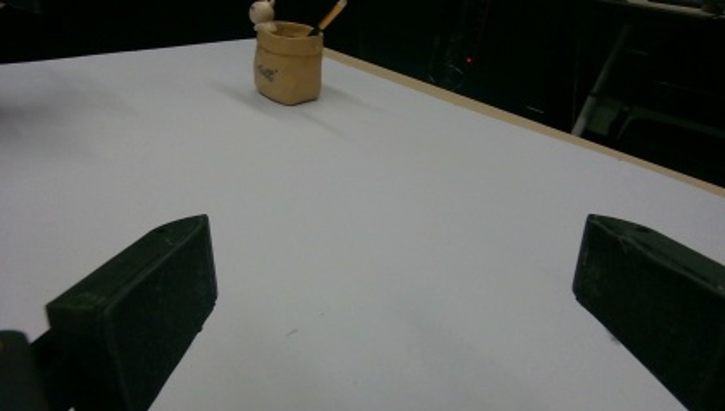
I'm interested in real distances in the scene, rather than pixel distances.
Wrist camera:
The estimated distance from pixel (x=435, y=345) to pixel (x=409, y=389) is 0.03 m.
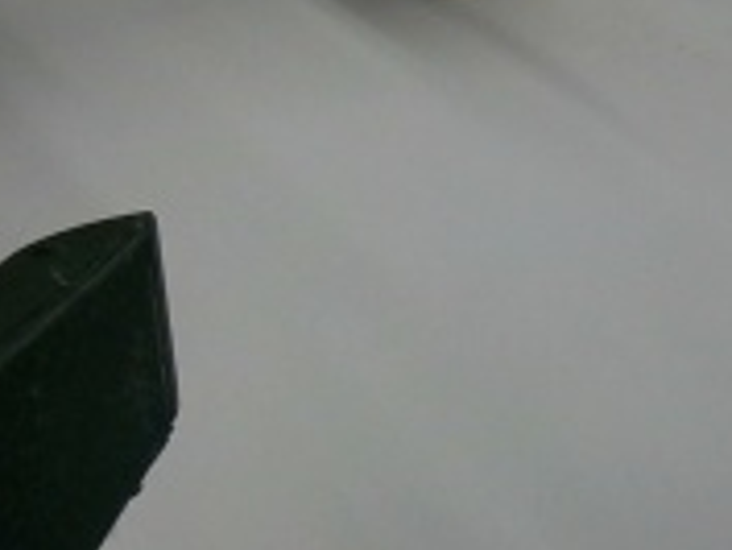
The estimated distance from pixel (x=717, y=423) to pixel (x=101, y=22) is 0.27 m.
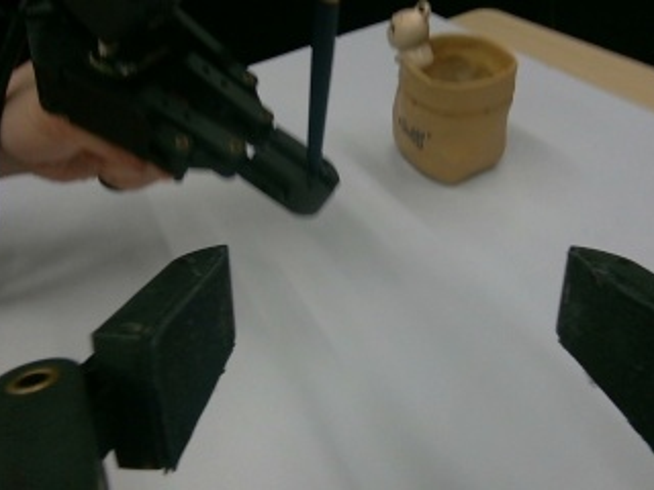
The estimated distance from pixel (x=471, y=66) to pixel (x=422, y=154) is 0.07 m.
